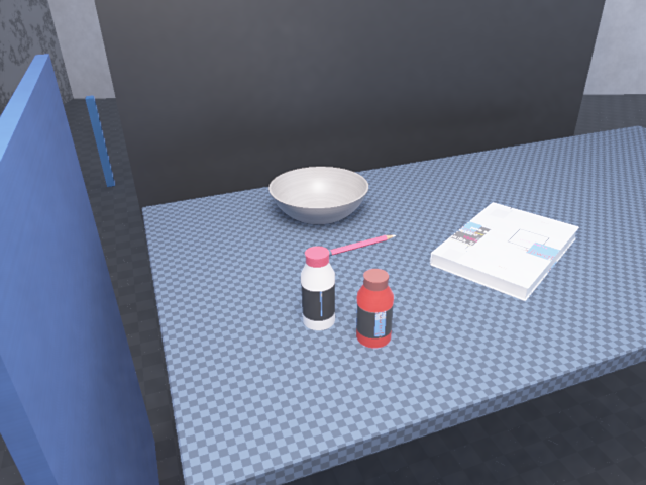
Q1. What's the z-distance of the bowl at pixel x=319, y=193 from the camera, in cm? Use a full sentence.
A1. Relative to the camera, the bowl at pixel x=319, y=193 sits at a depth of 102.4cm.

Q2. camera to the bottle at pixel x=374, y=309 longer than camera to the pencil at pixel x=359, y=245? Reply YES or NO.
A2. NO.

Q3. Looking at this photo, what's the depth of the surface at x=365, y=313, in cm? Use a full sentence.
A3. Relative to the camera, the surface at x=365, y=313 sits at a depth of 63.6cm.

Q4. Work out how far the surface at x=381, y=330 is from the surface at x=295, y=173. [cm] Use a full sentence.
A4. Measured point to point, the surface at x=381, y=330 and the surface at x=295, y=173 are 46.1cm apart.

Q5. Identify whichever of the surface at x=271, y=175 and the surface at x=101, y=422 lies farther from the camera. Use a full sentence.
A5. Of the surface at x=271, y=175 and the surface at x=101, y=422, the one with the larger depth is the surface at x=271, y=175.

Q6. Which of the surface at x=295, y=173 or the surface at x=461, y=254 is the shorter distance from the camera? Use a full sentence.
A6. Depth-wise, of the surface at x=295, y=173 and the surface at x=461, y=254, the nearer is the surface at x=461, y=254.

Q7. Tell me the distance from the viewpoint to the surface at x=295, y=195. [cm] Use a full sentence.
A7. The surface at x=295, y=195 is at a depth of 100.9cm.

Q8. Estimate the camera's range to the surface at x=381, y=330. [cm] Use a full sentence.
A8. In this image, the depth of the surface at x=381, y=330 is roughly 64.6cm.

